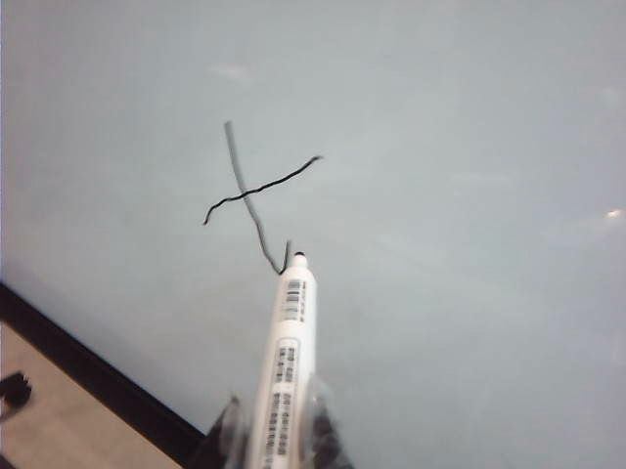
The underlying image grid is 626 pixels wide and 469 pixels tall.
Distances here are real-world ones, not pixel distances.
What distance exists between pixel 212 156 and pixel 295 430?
0.974 ft

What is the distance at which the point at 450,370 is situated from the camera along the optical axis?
11.08 inches

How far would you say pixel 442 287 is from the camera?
27.3 cm

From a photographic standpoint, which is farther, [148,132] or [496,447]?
[148,132]

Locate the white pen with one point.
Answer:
(288, 371)

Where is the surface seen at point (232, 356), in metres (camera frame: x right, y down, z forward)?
(-0.075, 0.108, 0.389)

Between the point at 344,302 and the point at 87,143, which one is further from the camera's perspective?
the point at 87,143

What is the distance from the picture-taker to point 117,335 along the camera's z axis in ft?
1.543

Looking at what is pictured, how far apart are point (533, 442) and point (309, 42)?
0.285 meters

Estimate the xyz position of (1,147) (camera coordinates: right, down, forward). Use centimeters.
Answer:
(-35.8, -9.7, 50.3)

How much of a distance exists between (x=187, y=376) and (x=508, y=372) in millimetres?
289

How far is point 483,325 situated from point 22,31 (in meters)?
0.503

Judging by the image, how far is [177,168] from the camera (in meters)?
0.378

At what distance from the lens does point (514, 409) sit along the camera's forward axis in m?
0.267

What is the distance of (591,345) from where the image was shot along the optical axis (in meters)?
0.239

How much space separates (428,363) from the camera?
28.7cm

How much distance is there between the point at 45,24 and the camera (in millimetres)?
426

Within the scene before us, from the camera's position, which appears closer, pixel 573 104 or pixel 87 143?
pixel 573 104
